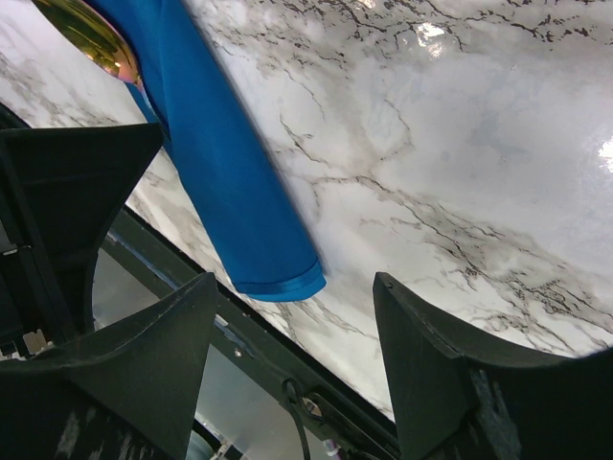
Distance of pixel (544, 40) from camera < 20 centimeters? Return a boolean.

True

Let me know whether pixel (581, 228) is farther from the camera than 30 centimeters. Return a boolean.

False

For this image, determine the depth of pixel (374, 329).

That's 25.5 centimeters.

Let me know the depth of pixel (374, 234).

Approximately 20.5 centimeters.

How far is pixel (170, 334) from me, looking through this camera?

It's roughly 9.9 centimeters from the lens.

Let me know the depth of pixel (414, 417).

About 9.5 centimeters.

